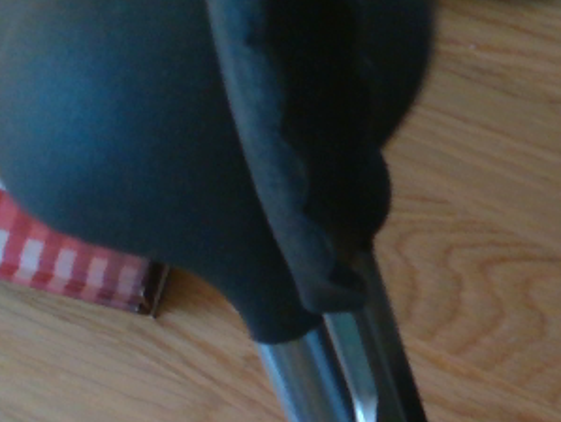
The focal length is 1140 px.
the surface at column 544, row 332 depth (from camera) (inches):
15.6
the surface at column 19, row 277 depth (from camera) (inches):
16.1
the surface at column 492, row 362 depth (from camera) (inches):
15.6
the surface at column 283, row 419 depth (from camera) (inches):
15.8
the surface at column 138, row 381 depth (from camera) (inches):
16.3
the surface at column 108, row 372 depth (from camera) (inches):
16.4
